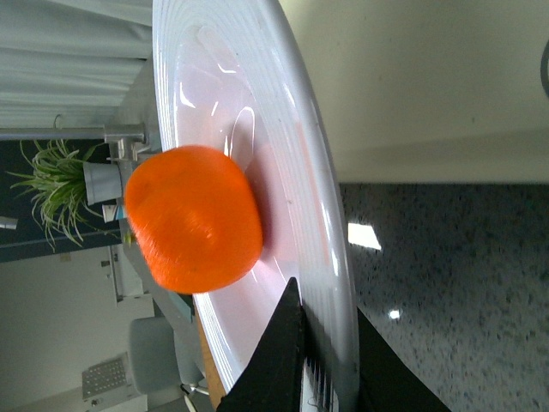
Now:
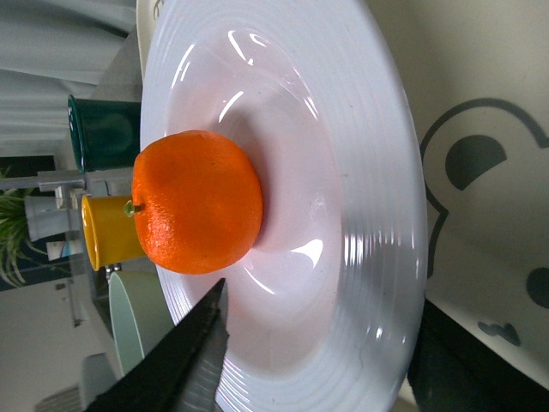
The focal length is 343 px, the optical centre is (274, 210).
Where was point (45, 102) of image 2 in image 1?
[115, 50]
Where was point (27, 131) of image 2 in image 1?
[90, 93]
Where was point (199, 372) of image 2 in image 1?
on the gripper
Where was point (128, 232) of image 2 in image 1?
hidden
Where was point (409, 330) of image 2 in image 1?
on the gripper
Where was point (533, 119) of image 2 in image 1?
out of view
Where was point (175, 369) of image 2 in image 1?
on the gripper
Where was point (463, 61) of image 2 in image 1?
out of view
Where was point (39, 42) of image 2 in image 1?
out of view
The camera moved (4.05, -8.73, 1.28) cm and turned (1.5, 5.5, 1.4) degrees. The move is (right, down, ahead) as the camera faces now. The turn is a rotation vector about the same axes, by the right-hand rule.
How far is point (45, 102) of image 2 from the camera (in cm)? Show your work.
Same point in image 1: (115, 50)
Lens distortion: small
Corrected for the turn = (115, 50) rotated by (-1.5, -5.5, -1.4) degrees = (71, 57)
Parallax in y = 57 - 102 = -45 px
Pixels from centre = 57 - 210 = -153 px
Depth = (focal length × move down - pixels from centre × move ahead) / parallax = (343 × (-8.73) - (-153) × 1.28) / (-45) = (-2994.39 - (-195.84)) / (-45) = -2798.55 / (-45) = 62.2 cm
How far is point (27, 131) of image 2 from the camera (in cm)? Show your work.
Same point in image 1: (90, 93)
Lens distortion: small
Corrected for the turn = (90, 93) rotated by (-1.5, -5.5, -1.4) degrees = (44, 101)
Parallax in y = 101 - 131 = -30 px
Pixels from centre = 101 - 210 = -109 px
Depth = (focal length × move down - pixels from centre × move ahead) / parallax = (343 × (-8.73) - (-109) × 1.28) / (-30) = (-2994.39 - (-139.52)) / (-30) = -2854.87 / (-30) = 95.2 cm
